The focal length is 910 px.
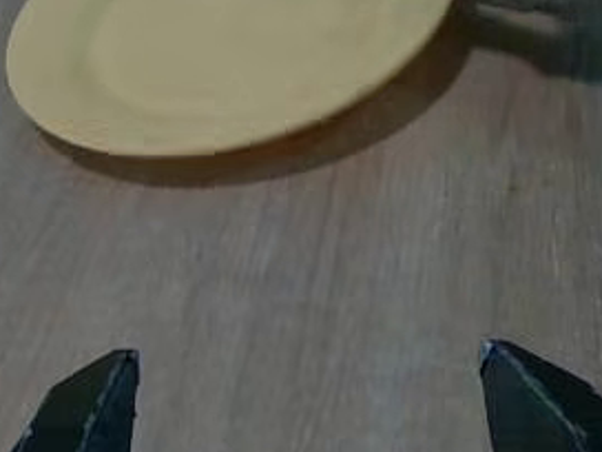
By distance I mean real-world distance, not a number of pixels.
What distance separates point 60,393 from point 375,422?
18.6 cm

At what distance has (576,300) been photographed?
29.3 centimetres

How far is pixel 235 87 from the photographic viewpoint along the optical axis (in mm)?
384

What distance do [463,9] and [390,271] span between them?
6.33 inches

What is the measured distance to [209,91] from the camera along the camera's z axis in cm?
38.6

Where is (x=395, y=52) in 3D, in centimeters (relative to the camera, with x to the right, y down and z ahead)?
(3.8, -7.1, 38.0)

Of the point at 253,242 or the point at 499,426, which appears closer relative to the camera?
the point at 499,426

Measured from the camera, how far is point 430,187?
0.339 meters

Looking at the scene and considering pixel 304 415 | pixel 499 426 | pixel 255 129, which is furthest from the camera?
pixel 255 129

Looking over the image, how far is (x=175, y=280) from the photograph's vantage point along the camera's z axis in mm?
317

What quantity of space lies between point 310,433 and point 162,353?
0.193ft

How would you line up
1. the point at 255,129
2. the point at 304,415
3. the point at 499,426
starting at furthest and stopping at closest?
the point at 255,129 > the point at 304,415 > the point at 499,426

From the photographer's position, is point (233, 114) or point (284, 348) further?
point (233, 114)

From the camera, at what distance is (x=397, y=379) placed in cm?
27.8

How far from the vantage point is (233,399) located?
10.95 inches

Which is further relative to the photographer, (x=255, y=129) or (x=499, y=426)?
(x=255, y=129)

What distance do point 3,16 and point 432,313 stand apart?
0.950 ft

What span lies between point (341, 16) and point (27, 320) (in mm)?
195

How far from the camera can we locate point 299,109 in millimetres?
363

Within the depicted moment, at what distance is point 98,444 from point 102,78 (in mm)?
334

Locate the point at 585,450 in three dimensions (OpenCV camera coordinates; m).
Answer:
(0.025, 0.020, 0.083)

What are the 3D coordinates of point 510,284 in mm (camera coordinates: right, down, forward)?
(67, 19, 301)

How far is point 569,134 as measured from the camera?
13.84 inches
